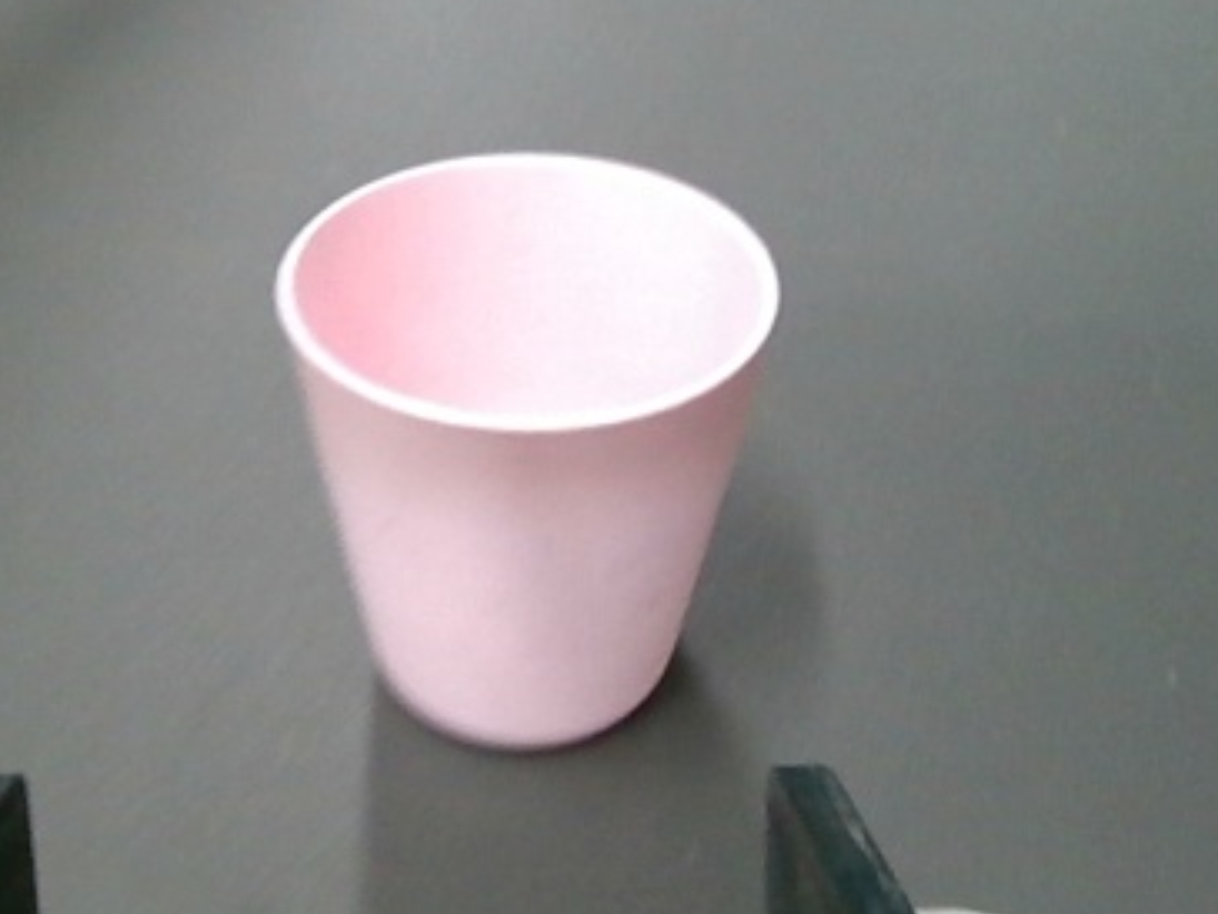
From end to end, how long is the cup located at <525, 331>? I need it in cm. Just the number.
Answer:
9.8
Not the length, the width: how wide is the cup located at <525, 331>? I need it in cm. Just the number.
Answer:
6.7
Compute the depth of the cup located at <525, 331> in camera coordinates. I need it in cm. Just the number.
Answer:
23.8
